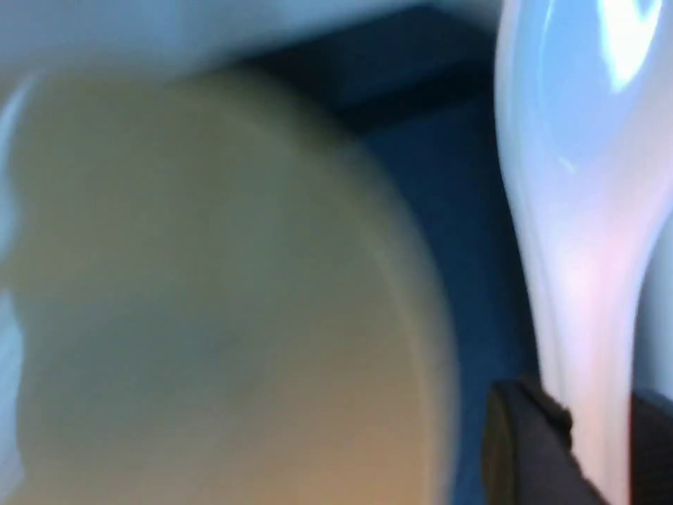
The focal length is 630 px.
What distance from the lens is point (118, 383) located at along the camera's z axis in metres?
0.193

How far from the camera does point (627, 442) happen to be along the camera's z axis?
10.8 centimetres

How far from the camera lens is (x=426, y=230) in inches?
10.15

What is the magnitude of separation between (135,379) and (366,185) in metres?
0.113

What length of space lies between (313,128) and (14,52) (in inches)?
4.28

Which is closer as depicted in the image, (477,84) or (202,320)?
(202,320)

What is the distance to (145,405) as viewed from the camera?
19.3cm

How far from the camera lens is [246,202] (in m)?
0.193

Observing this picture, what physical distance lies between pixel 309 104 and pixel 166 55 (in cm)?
5.5

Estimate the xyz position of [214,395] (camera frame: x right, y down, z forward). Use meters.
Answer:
(-0.037, 0.044, 0.192)

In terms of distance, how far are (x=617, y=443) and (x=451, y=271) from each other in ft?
0.511

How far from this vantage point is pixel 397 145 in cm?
24.9

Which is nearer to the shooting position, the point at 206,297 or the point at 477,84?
the point at 206,297

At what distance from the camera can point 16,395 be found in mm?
193

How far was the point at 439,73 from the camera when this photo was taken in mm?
246

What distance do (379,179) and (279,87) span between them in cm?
5.2

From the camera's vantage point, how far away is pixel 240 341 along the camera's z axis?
19.3 cm

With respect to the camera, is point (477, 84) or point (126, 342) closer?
point (126, 342)

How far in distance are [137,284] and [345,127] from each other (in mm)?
100

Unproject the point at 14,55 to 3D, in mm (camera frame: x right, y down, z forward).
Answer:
(-114, -70, 223)

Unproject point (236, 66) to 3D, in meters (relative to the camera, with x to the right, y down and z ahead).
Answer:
(-0.037, -0.069, 0.234)
